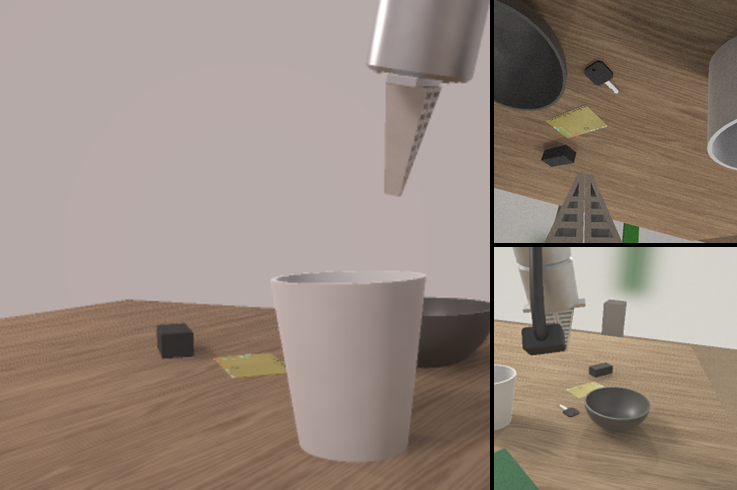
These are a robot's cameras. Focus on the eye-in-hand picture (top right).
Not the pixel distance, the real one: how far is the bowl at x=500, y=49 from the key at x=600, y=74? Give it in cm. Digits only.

11.4

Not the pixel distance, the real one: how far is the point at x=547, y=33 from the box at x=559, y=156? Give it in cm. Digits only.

25.0

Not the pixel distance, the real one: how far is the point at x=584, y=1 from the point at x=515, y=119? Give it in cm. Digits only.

22.8

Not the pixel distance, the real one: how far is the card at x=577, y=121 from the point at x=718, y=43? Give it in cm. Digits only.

19.9

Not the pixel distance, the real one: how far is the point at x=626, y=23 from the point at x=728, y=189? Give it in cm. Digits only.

38.5

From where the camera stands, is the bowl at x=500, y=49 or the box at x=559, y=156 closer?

bowl

